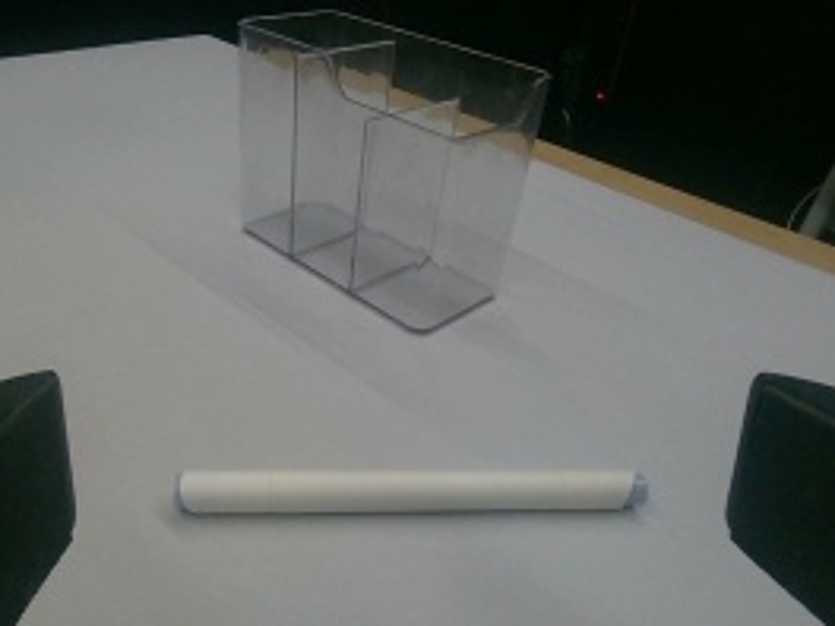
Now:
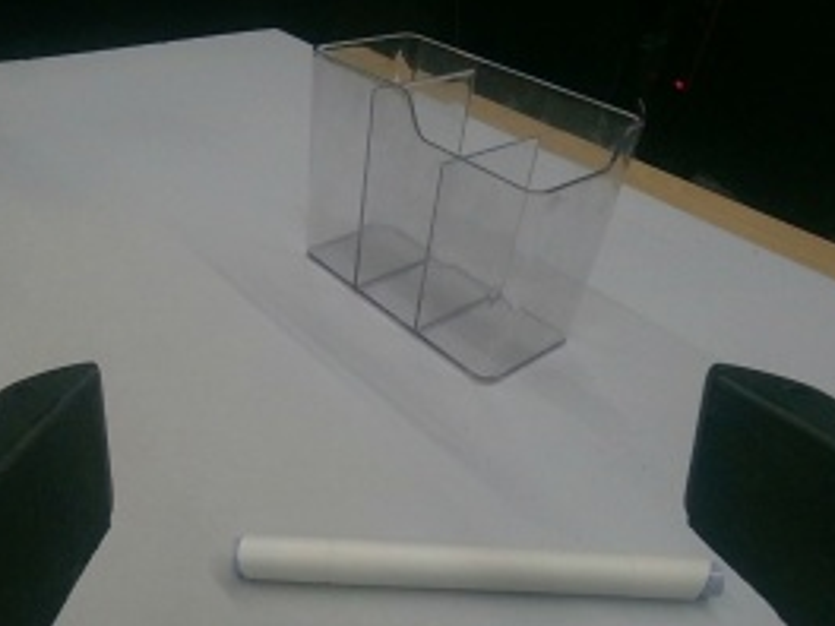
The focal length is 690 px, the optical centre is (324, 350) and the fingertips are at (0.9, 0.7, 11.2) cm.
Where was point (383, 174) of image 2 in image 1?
[311, 139]
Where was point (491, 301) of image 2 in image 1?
[421, 264]
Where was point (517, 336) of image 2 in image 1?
[447, 292]
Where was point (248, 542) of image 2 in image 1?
[189, 477]
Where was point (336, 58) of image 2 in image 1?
[258, 30]
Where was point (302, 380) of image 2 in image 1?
[241, 341]
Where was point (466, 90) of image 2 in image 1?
[388, 59]
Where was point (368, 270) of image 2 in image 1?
[303, 240]
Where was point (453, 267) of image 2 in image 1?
[383, 235]
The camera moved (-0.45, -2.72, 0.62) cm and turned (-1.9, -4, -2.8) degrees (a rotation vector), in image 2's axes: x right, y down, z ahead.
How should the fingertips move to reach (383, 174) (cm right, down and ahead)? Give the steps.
In image 1: (311, 139)
Lens distortion: small
With the camera's turn undone = (311, 139) rotated by (1.9, 4, 2.8) degrees = (370, 114)
Shift in y = 114 - 174 = -60 px
Pixels from centre = 114 - 350 = -236 px
Depth = (focal length * move down - pixels from centre * move ahead) / shift = (690 * (-2.72) - (-236) * 0.62) / (-60) = (-1876.8 - (-146.32)) / (-60) = -1730.48 / (-60) = 28.8 cm
Right of the camera = (x - centre x) * depth / focal length = (383 - 324) * 28.8 / 690 = 2.5 cm
Down from the camera = (y - centre y) * depth / focal length = (174 - 350) * 28.8 / 690 = -7.3 cm
From the fingertips = (right, down, depth) - fingertips = (2.5, -7.3, 28.8) - (0.9, 0.7, 11.2) = (1.6, -8.0, 17.6) cm
Between the fingers? no
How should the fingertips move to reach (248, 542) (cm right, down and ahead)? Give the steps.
In image 1: (189, 477)
Lens distortion: small
With the camera's turn undone = (189, 477) rotated by (1.9, 4, 2.8) degrees = (234, 447)
Shift in y = 447 - 542 = -95 px
Pixels from centre = 447 - 350 = 97 px
Depth = (focal length * move down - pixels from centre * move ahead) / shift = (690 * (-2.72) - 97 * 0.62) / (-95) = (-1876.8 - 60.14) / (-95) = -1936.94 / (-95) = 20.4 cm
Right of the camera = (x - centre x) * depth / focal length = (248 - 324) * 20.4 / 690 = -2.2 cm
Down from the camera = (y - centre y) * depth / focal length = (542 - 350) * 20.4 / 690 = 5.7 cm
From the fingertips = (right, down, depth) - fingertips = (-2.2, 5.7, 20.4) - (0.9, 0.7, 11.2) = (-3.1, 5.0, 9.2) cm
Between the fingers? no
